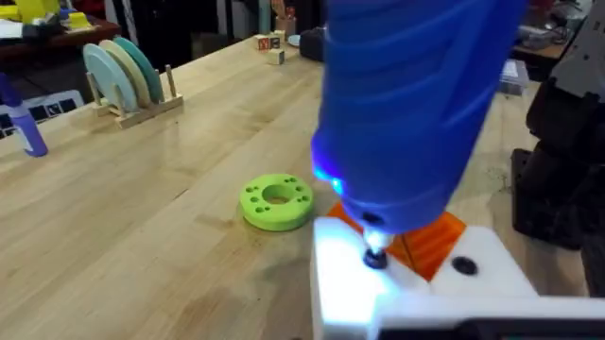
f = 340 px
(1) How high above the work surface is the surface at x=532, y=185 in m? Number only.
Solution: 0.028
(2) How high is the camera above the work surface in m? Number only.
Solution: 0.284
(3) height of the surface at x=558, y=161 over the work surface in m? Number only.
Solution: 0.075
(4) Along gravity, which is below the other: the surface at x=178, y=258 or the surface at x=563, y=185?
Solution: surface at x=178, y=258
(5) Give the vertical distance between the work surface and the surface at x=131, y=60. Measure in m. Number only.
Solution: 0.098
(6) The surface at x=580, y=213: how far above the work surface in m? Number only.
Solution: 0.016
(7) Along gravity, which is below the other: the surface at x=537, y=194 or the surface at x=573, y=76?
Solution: surface at x=537, y=194
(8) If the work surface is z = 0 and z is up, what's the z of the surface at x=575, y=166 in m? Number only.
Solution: 0.077
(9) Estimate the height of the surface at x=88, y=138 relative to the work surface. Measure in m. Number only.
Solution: 0.000
